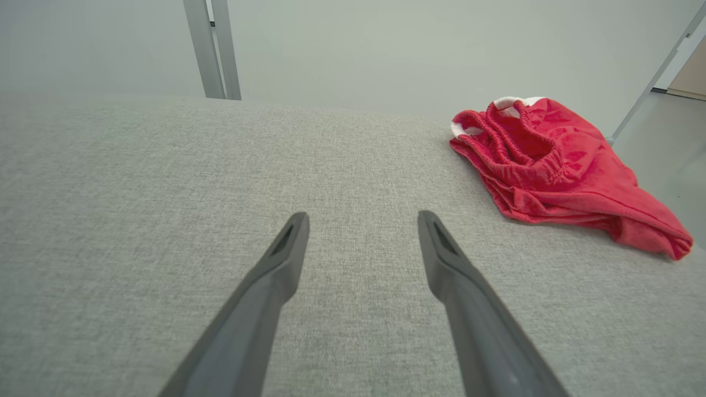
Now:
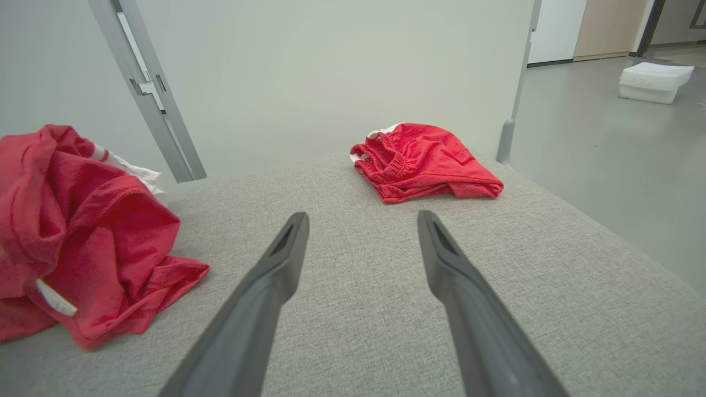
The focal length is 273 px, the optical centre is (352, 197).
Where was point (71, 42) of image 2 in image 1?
out of view
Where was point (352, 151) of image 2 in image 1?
[457, 118]
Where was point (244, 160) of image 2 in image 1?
[288, 94]
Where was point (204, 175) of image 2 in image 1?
[238, 98]
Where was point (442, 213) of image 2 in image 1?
[599, 263]
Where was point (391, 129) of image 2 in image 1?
[531, 102]
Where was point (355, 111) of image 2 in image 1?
[437, 71]
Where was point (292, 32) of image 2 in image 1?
out of view
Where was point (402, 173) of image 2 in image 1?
[558, 180]
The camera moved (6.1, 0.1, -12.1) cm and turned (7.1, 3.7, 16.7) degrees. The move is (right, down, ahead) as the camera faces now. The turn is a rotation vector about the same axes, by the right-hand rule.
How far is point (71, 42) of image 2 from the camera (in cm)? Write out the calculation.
Same point in image 1: out of view, so can't triangulate
Depth by eye: about 51.6 cm
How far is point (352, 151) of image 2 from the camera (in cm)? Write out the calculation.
Same point in image 1: (457, 118)
Lens distortion: small
With the camera's turn undone = (457, 118) rotated by (-7.1, -3.7, -16.7) degrees = (414, 132)
Disparity in x = 414 - 352 = 62 px
Pixels from centre = 414 - 352 = 62 px
Depth = (focal length * move right - pixels from centre * move ahead) / disparity = (273 * 6.1 - 62 * (-12.1)) / 62 = (1665.3 - (-750.2)) / 62 = 2415.5 / 62 = 39.0 cm
